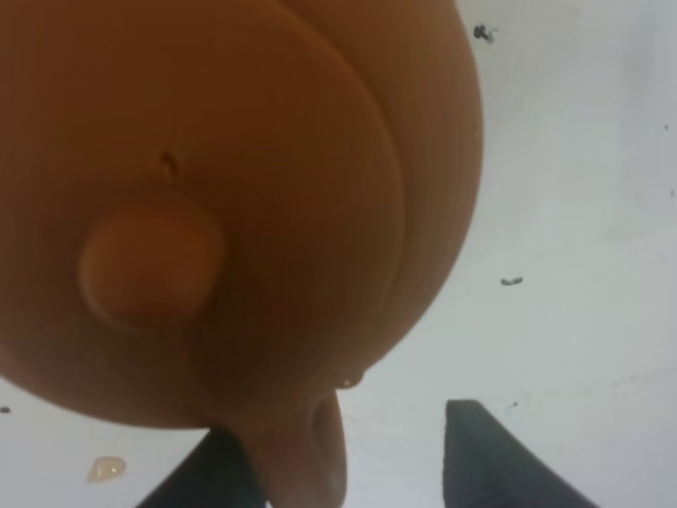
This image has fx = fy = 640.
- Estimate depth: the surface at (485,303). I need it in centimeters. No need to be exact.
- 17 cm
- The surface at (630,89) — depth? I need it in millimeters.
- 136 mm
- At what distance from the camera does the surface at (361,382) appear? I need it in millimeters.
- 176 mm
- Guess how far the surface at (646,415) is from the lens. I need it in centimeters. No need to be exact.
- 19 cm
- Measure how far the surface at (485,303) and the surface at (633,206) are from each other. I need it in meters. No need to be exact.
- 0.04 m
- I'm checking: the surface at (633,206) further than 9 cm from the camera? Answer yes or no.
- yes
